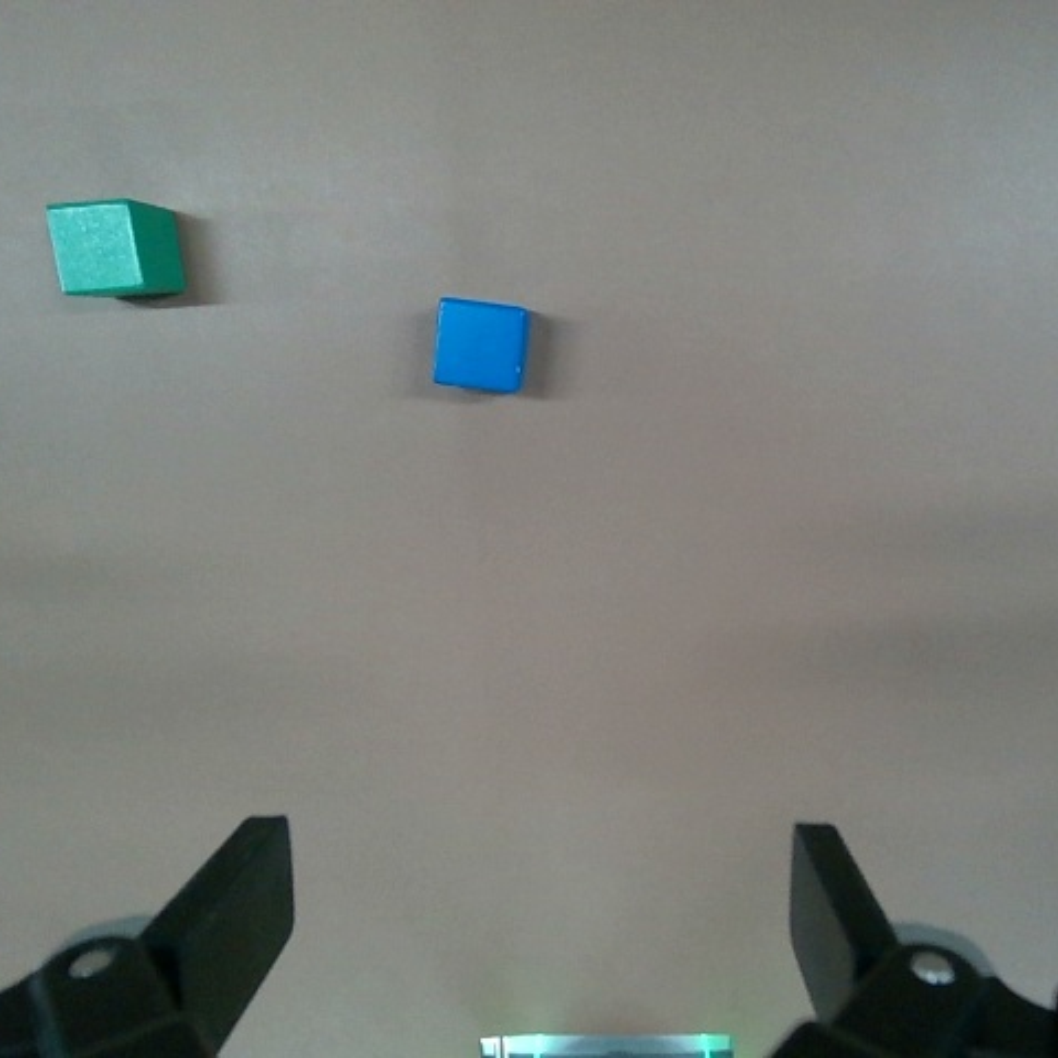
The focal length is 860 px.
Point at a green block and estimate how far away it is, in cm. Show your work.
Position in the image: (113, 243)
Endpoints: (112, 201), (119, 296)
Size in pixels = sqrt((119 - 112)^2 + (296 - 201)^2) = 95 px
Real size ≈ 5.3 cm
Depth = focal length * real size / size in pixels = 860 * 5.3 / 95 = 48.0 cm
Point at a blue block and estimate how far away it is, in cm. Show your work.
Position in the image: (481, 336)
Endpoints: (438, 341), (526, 349)
Size in pixels = sqrt((526 - 438)^2 + (349 - 341)^2) = 88 px
Real size ≈ 5.1 cm
Depth = focal length * real size / size in pixels = 860 * 5.1 / 88 = 49.8 cm
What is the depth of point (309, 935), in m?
0.612
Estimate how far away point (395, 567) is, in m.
0.559
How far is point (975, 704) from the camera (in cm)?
56.7
